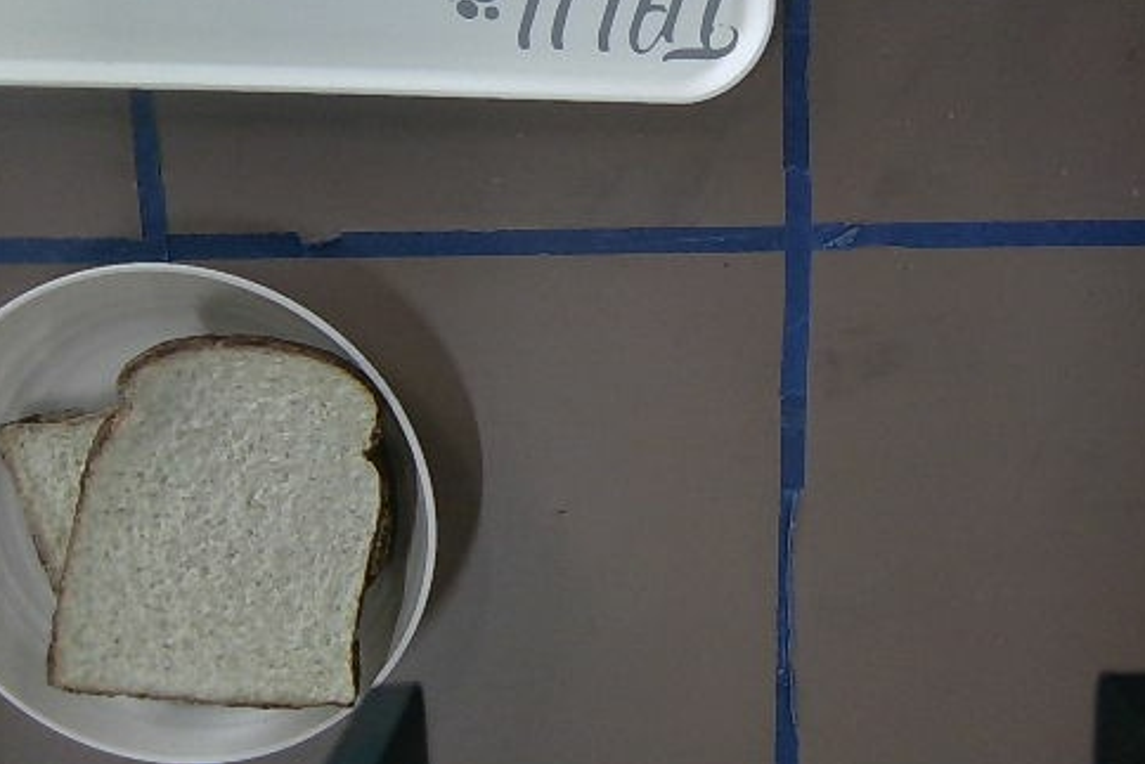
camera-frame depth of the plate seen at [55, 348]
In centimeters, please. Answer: 41.4 centimeters
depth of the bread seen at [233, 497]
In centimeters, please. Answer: 38.8 centimeters
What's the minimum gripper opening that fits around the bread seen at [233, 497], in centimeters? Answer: 10.0 centimeters
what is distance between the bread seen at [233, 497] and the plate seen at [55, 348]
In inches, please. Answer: 3.8 inches
